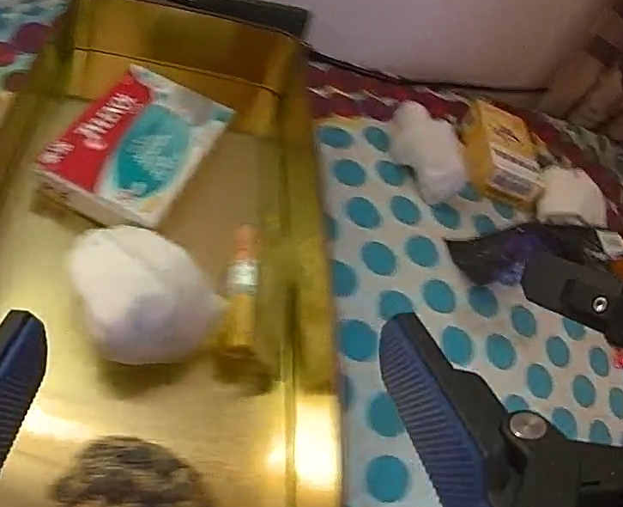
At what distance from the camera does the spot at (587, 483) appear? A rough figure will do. Approximately 7 centimeters.
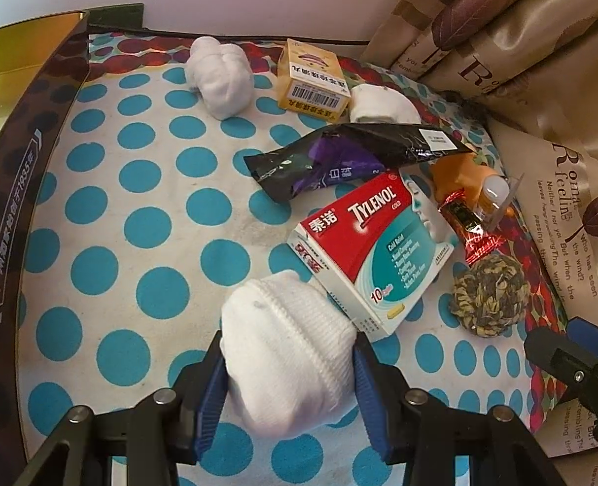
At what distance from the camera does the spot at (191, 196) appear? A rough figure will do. Approximately 15 centimeters.
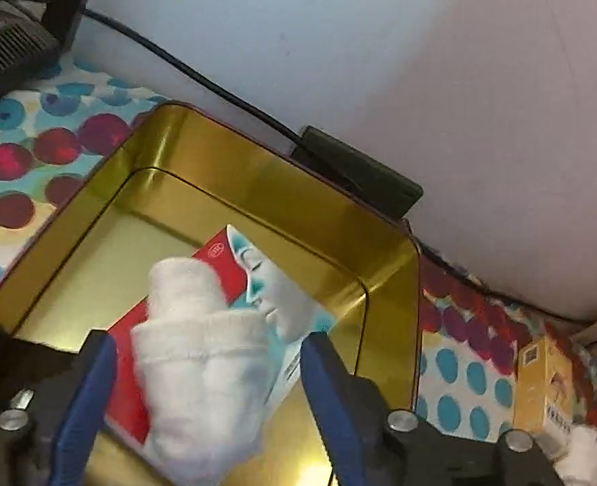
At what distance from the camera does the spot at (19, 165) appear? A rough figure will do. Approximately 18 centimeters.
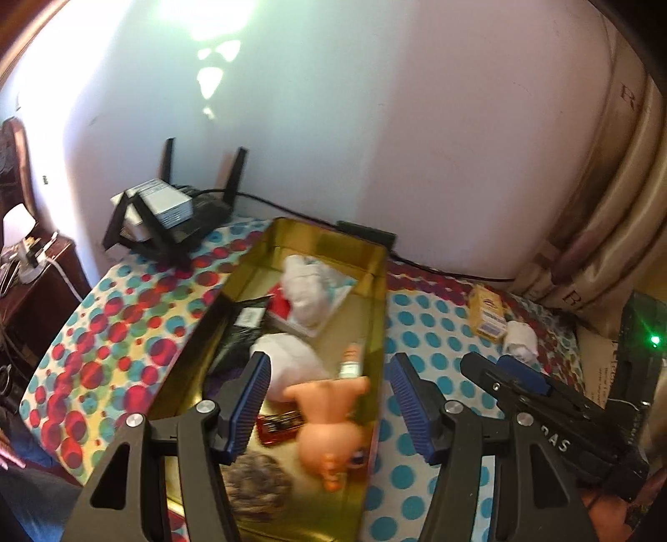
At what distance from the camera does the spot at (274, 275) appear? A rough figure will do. Approximately 32 centimeters.
